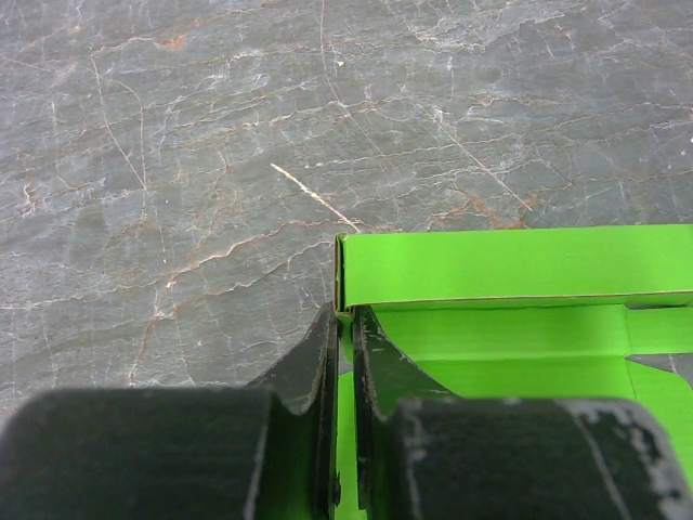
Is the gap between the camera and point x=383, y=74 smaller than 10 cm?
no

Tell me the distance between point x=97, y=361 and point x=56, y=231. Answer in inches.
Somewhere around 3.4 in.

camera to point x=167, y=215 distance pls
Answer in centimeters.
The depth is 23.6 cm.

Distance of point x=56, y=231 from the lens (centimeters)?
About 23.7 cm from the camera.

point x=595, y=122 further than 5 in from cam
yes

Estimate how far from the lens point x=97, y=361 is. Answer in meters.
I'd estimate 0.205 m.

